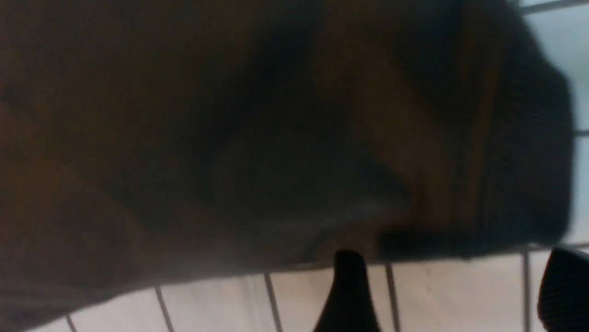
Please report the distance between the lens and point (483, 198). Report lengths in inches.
5.4

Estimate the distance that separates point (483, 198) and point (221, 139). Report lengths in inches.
3.6

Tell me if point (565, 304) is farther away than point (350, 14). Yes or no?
no

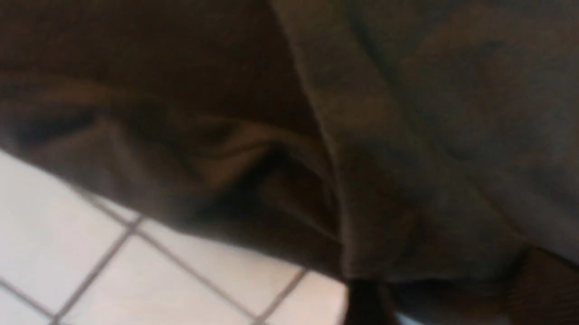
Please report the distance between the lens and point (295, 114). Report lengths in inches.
4.7

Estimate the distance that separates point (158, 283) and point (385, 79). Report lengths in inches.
3.9

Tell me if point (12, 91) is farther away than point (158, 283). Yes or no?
no

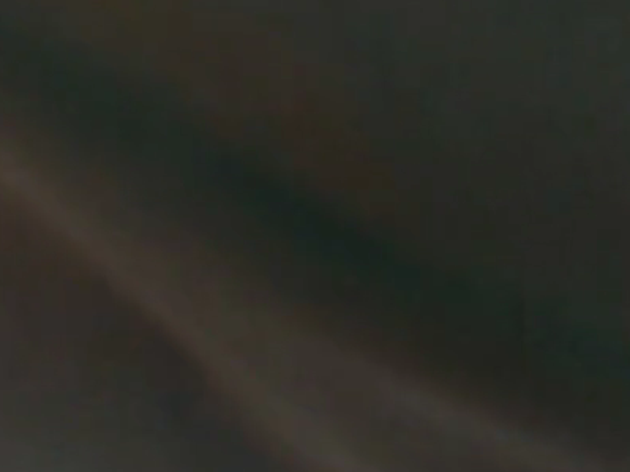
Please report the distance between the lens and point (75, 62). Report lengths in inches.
9.8

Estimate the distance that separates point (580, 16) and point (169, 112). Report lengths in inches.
2.8

